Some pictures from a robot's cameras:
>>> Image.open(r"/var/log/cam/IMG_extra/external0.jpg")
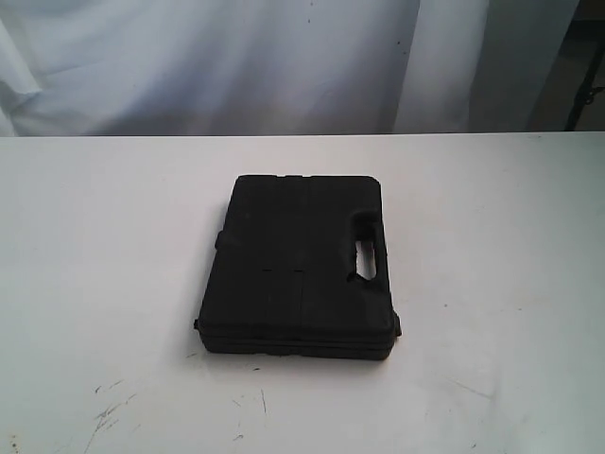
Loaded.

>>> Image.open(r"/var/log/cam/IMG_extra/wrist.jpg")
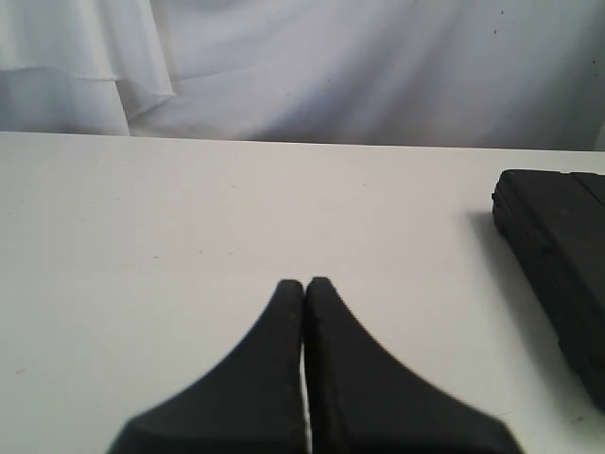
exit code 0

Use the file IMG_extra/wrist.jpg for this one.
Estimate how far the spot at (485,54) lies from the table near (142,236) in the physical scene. That's roughly 22.9in.
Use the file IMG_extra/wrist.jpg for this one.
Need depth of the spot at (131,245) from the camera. It's about 18.3in away.
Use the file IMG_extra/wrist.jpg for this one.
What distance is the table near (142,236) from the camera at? Close to 18.8in.
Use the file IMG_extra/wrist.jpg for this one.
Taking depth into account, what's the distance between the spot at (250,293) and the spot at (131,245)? Estimated: 5.6in.
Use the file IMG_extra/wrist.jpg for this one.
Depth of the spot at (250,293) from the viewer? 16.0in, roughly.
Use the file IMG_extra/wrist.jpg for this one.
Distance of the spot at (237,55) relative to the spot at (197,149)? About 6.9in apart.
